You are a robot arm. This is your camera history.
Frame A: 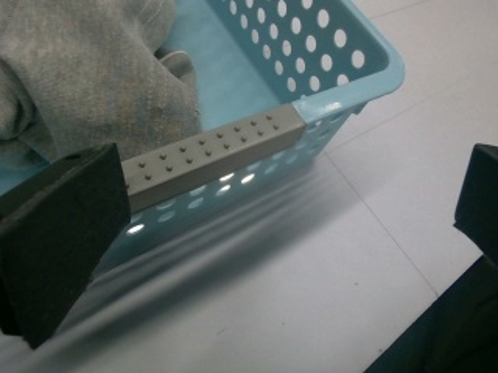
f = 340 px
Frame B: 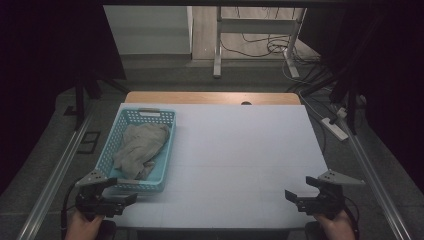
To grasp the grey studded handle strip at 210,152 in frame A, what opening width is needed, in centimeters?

1.5

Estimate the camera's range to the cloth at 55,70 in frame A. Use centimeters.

12.2

